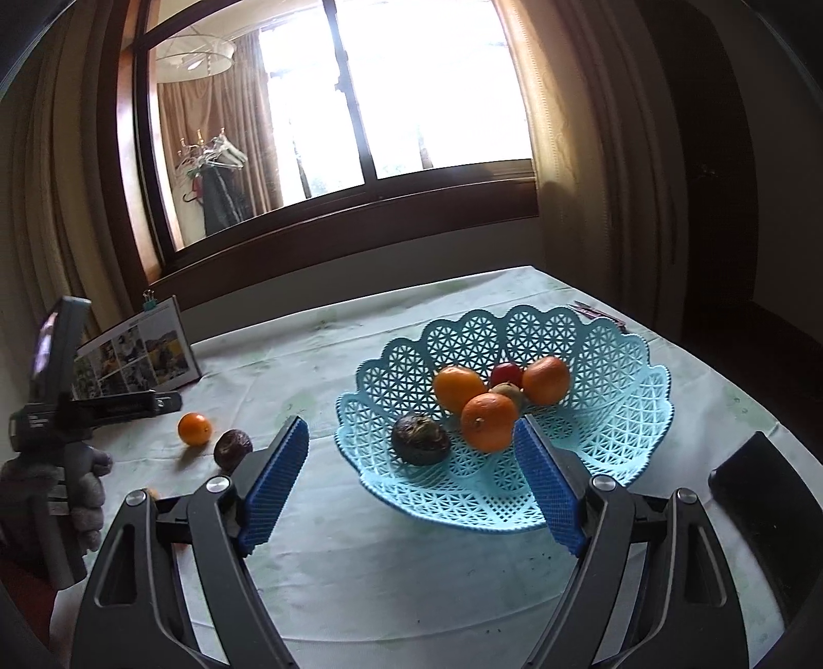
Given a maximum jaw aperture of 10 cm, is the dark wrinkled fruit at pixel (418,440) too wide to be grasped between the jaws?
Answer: no
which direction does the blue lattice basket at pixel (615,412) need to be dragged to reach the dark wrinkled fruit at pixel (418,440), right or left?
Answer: left
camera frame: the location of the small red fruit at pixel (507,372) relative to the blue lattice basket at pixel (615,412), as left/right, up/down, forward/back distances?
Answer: left: 6.1 cm, up: 2.2 cm and forward: 6.8 cm
